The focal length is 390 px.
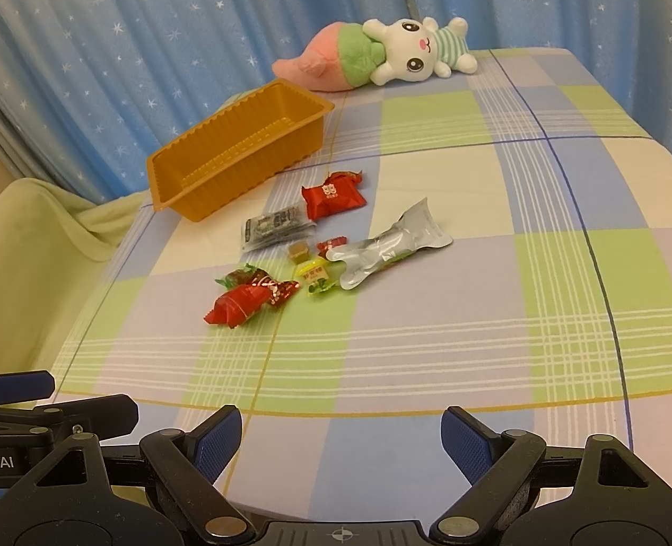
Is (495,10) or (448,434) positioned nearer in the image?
(448,434)

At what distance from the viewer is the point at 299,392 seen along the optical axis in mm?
308

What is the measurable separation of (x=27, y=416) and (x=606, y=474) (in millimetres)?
182

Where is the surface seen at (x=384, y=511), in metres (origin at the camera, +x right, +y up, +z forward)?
(0.032, -0.155, 0.224)

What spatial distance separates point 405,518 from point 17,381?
0.267 metres

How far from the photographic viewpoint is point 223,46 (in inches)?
33.79

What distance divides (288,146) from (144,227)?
0.890ft

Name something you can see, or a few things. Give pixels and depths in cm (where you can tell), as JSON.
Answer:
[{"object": "silver pouch", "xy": [388, 249], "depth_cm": 36.0}, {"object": "tray", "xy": [242, 149]}]

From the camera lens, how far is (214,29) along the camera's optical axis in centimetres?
82.0

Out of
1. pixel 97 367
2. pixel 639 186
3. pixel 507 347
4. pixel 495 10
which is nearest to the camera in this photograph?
pixel 507 347

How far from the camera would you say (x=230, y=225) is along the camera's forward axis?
502mm

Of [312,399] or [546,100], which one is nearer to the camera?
[312,399]

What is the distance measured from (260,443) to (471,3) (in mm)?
934

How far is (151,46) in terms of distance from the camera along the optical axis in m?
0.865

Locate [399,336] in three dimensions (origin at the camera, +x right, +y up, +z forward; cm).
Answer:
(5.1, -5.1, 31.5)

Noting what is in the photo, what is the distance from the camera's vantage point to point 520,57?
2.103 ft

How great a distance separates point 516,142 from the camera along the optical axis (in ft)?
1.473

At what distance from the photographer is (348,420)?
27.8 cm
